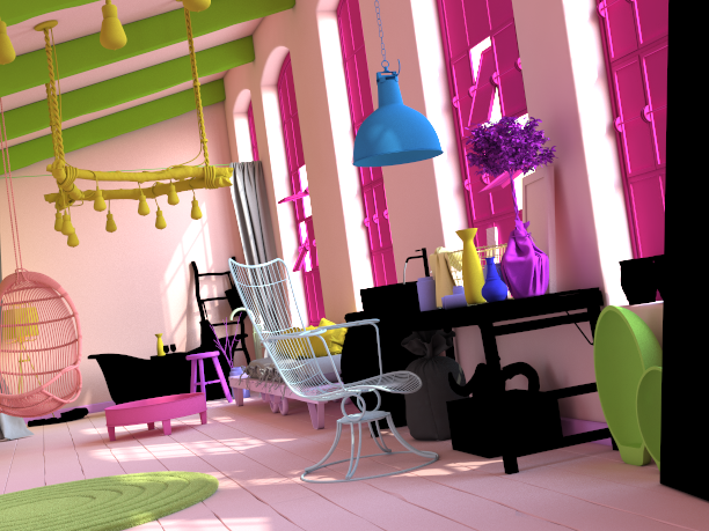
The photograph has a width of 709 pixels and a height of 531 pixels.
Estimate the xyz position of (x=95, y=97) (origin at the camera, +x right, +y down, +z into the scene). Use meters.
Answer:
(-2.78, -1.82, 11.38)

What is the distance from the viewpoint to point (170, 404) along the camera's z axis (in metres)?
9.08

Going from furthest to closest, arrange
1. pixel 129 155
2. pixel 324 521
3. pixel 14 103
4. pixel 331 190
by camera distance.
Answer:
pixel 129 155 → pixel 14 103 → pixel 331 190 → pixel 324 521

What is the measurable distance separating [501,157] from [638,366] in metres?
1.26

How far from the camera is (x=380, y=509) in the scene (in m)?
4.48

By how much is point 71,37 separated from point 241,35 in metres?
2.80

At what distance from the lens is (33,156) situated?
516 inches

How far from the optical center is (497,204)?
6665mm

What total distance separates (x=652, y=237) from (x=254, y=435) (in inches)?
160

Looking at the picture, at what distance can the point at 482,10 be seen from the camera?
6.54m

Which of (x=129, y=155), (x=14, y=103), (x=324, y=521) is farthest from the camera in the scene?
(x=129, y=155)

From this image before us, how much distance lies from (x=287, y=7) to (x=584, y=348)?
5.81 metres

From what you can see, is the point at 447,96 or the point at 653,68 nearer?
the point at 653,68

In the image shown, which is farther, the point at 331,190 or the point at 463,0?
the point at 331,190

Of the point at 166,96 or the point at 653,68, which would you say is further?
the point at 166,96

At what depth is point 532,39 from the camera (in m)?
5.49

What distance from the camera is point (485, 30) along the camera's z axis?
21.4ft

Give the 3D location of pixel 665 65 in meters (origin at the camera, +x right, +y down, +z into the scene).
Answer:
(1.46, -0.94, 4.71)

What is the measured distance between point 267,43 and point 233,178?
1.69 m

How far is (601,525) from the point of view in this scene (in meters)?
3.57

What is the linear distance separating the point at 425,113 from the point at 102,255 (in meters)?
7.38

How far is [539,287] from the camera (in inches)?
202

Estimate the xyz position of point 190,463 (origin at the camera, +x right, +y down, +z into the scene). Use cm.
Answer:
(-108, 132, 697)
